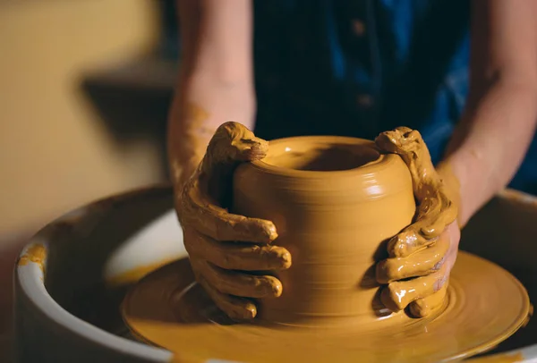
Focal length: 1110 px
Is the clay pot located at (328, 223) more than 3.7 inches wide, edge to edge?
yes
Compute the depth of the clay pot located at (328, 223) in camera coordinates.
Close to 93.9 centimetres.
